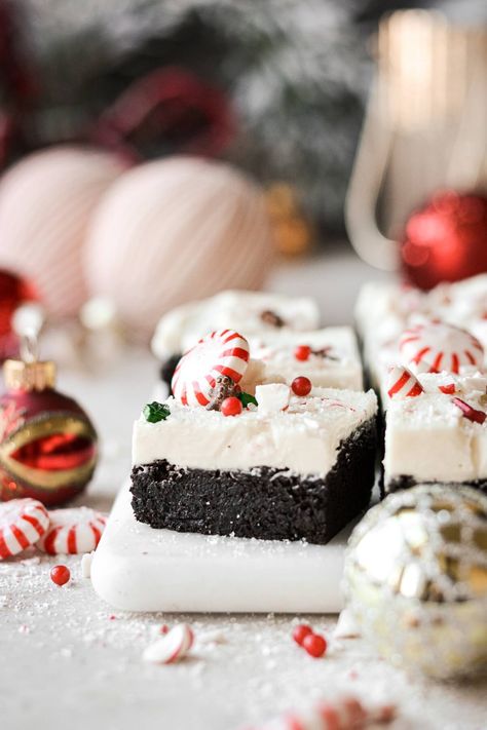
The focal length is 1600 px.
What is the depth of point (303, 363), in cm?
45.7
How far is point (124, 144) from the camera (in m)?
0.754
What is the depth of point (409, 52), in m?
0.746
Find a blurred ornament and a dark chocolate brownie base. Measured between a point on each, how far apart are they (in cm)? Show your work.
Blurred ornament: at (177, 239), depth ≈ 63.2 cm
Dark chocolate brownie base: at (260, 497), depth ≈ 40.0 cm
Gap across the image ≈ 8.8 cm
Depth gap = 63.2 - 40.0 = 23.2 cm
Straight-line distance = √(gap across the image² + depth gap²) = √(8.8² + 23.2²) = 24.8 cm
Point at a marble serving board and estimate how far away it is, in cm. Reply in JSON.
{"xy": [213, 570], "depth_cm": 39.2}
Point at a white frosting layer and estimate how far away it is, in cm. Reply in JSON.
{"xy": [256, 433], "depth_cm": 39.8}
